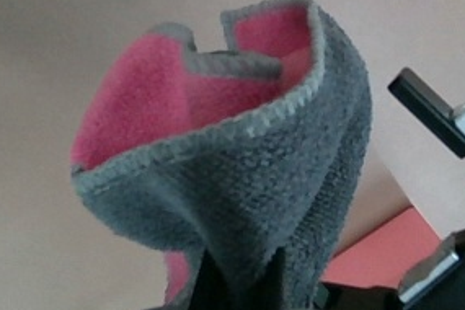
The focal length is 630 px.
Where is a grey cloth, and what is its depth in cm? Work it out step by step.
Pixel: (255, 183)
Edges: (178, 249), (361, 60)
Span in pixels = √((361 - 178)² + (249 - 60)²) = 263 px
Real span ≈ 6.3 cm
Distance = focal length × real span / span in pixels = 630 × 6.3 / 263 = 15.1 cm
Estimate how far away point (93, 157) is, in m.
0.148
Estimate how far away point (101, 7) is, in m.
0.528
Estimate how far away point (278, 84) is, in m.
0.154
